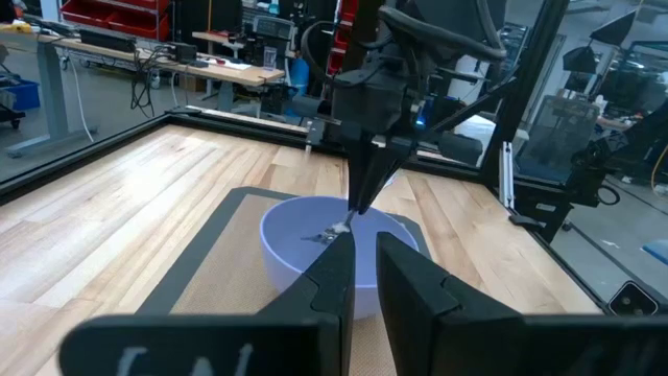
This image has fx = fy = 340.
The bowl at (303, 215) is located 0.264 m from the end effector's fingertips.
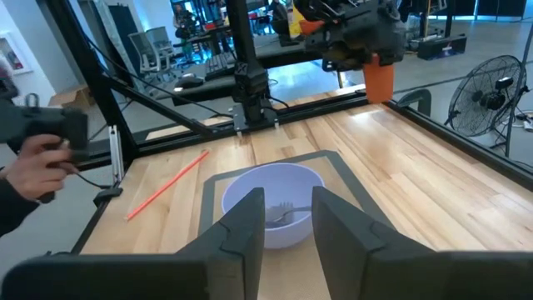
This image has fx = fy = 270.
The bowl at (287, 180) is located 0.341 m from the end effector's fingertips.
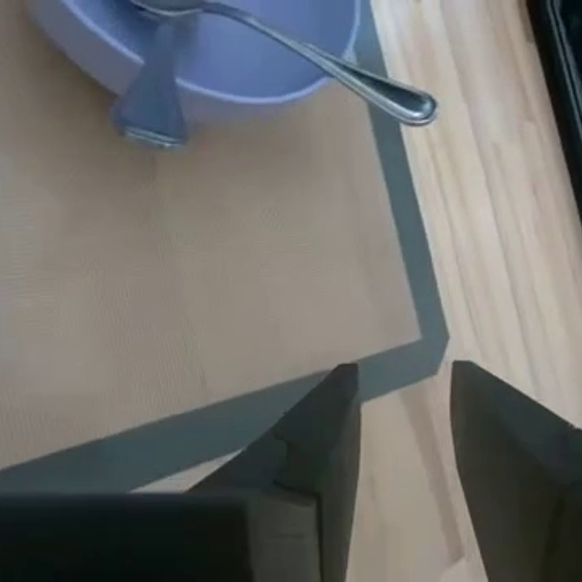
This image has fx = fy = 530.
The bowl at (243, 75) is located 0.209 m from the end effector's fingertips.
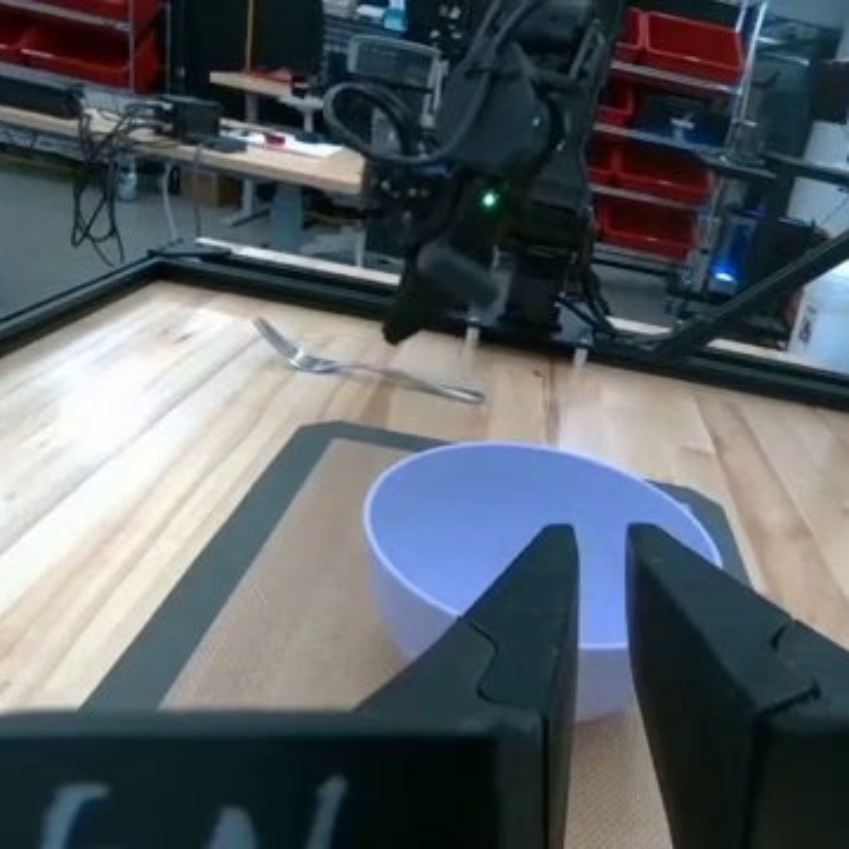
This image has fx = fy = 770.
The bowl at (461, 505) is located 0.264 m from the end effector's fingertips.
